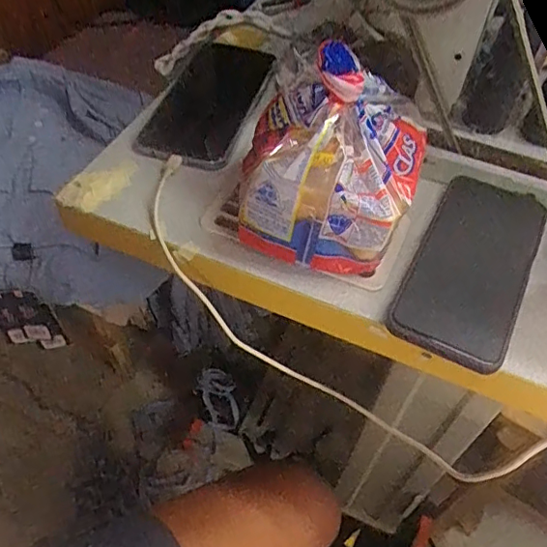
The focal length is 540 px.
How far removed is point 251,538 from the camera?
1.618ft

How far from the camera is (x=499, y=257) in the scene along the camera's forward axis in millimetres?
394

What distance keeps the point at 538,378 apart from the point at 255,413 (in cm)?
74.5

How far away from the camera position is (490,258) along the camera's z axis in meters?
0.393

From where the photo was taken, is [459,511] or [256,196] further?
[459,511]

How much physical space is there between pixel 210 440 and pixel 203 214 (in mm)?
668

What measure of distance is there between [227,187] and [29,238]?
1.191 ft

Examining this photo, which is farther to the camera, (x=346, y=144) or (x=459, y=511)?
(x=459, y=511)

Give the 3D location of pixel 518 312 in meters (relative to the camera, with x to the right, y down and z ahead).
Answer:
(0.167, 0.027, 0.367)

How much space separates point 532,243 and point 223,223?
0.757 ft

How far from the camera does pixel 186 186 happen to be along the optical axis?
1.439 feet

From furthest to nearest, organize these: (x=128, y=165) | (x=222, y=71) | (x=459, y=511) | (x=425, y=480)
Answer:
(x=459, y=511)
(x=425, y=480)
(x=222, y=71)
(x=128, y=165)

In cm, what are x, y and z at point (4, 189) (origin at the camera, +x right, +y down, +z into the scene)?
(-33.1, -10.3, 67.5)

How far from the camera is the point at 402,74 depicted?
0.468 m

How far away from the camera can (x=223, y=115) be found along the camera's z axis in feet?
1.799

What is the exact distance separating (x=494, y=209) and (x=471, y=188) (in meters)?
0.025

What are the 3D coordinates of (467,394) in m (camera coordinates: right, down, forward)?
(0.200, 0.125, 0.558)

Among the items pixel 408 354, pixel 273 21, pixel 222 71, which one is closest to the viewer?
pixel 408 354

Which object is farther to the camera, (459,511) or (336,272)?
(459,511)

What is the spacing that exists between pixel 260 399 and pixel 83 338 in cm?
35.2

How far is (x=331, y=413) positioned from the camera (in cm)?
106.7

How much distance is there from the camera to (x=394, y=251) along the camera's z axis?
1.349ft

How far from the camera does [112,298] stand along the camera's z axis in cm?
77.8
